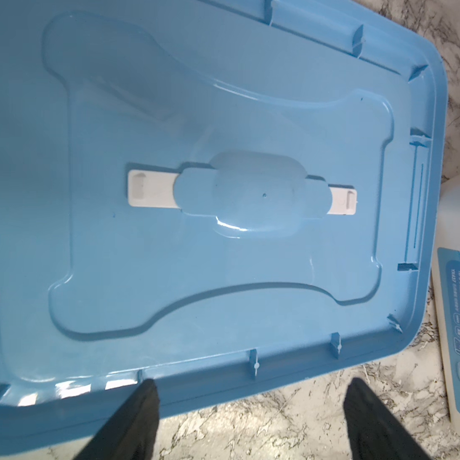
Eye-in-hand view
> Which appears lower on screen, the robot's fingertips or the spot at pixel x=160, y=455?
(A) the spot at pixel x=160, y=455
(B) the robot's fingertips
A
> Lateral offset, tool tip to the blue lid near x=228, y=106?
1.1 cm left.
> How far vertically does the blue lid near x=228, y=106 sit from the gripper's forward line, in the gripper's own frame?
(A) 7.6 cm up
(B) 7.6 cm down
A
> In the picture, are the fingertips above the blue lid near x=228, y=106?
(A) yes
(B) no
B
